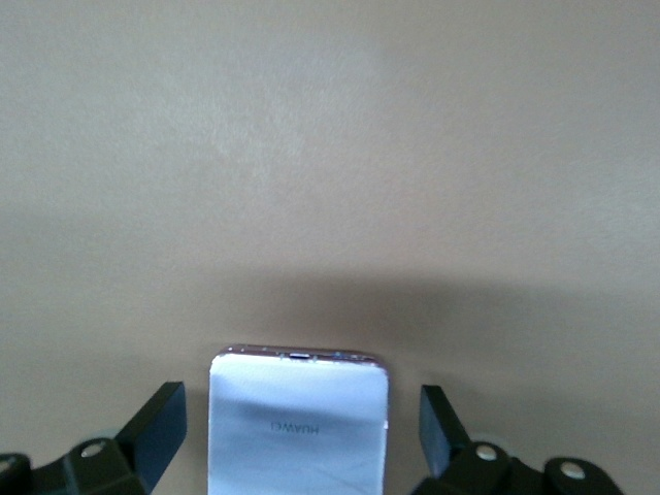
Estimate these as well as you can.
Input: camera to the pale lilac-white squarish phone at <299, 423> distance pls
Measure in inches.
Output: 6.5 inches.
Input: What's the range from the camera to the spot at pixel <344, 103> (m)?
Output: 0.174 metres.
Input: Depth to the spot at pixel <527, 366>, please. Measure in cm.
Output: 18.0 centimetres.
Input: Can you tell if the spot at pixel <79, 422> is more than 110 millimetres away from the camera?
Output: Yes.
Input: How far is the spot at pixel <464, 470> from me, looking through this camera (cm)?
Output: 9.8 centimetres.
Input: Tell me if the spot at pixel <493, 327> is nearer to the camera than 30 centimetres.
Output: Yes.
